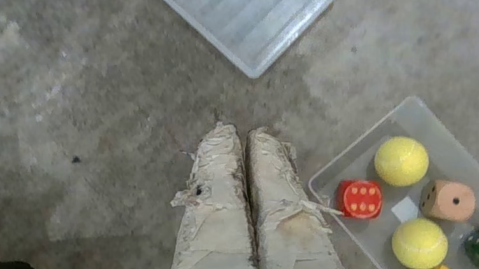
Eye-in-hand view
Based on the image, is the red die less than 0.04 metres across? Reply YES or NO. NO.
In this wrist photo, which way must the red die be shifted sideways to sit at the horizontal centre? Left.
